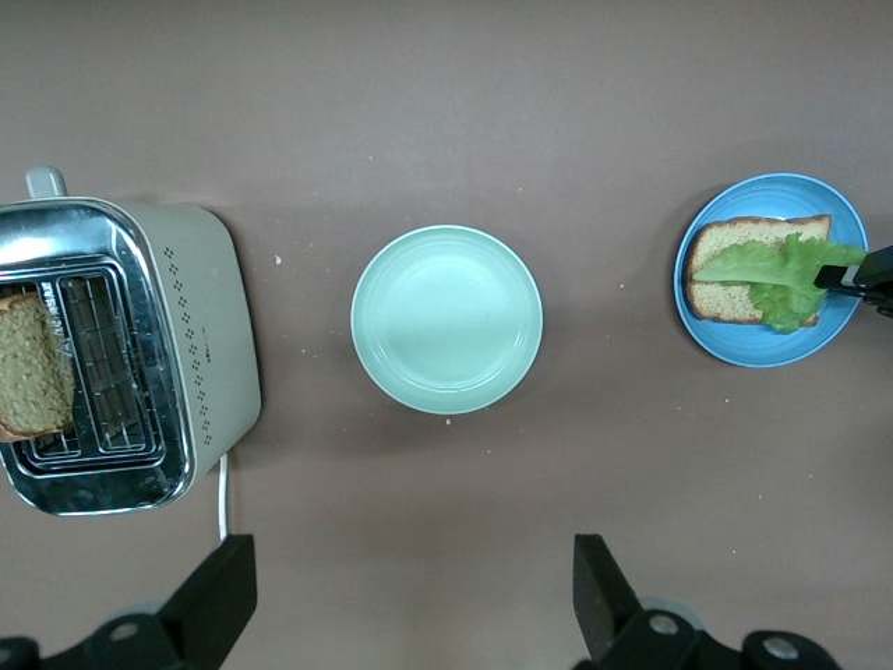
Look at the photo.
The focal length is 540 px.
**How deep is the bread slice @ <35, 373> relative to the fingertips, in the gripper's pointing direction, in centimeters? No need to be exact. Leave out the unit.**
24

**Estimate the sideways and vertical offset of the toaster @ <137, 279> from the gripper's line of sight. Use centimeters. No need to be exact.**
left by 22, up by 9

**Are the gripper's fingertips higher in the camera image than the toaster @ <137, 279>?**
no

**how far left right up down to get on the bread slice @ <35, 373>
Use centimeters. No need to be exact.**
left by 31, up by 2

